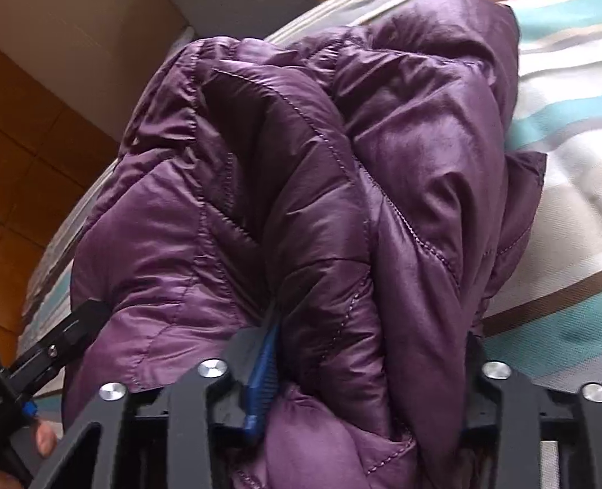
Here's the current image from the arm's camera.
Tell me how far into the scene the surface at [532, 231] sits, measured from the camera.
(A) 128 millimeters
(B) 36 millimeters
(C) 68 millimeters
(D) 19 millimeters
A
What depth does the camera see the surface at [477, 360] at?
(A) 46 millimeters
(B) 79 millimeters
B
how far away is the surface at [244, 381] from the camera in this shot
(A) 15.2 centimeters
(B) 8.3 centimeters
B
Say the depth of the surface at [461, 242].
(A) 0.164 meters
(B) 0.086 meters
B
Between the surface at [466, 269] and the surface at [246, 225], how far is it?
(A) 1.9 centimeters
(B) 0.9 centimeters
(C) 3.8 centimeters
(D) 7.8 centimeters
D
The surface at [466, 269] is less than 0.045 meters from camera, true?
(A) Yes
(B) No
B
